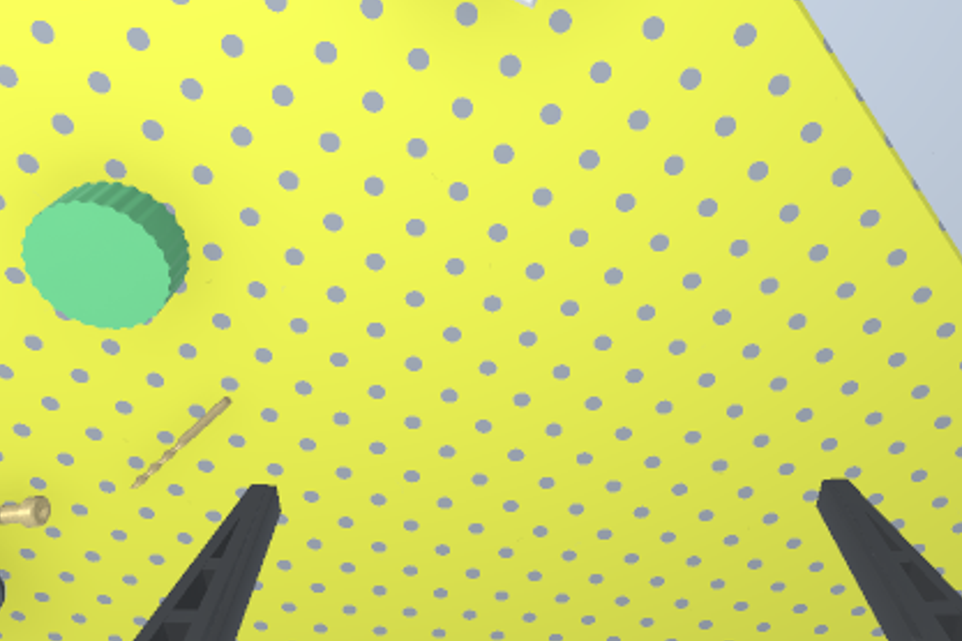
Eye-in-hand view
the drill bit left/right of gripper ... Left.
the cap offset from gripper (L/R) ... Left 5.4 inches.
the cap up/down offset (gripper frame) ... Up 0.3 inches.
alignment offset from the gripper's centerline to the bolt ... Left 8.2 inches, then down 4.5 inches.
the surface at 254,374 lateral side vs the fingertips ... Left.
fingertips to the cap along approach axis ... 4.2 inches.
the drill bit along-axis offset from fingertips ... 4.8 inches.
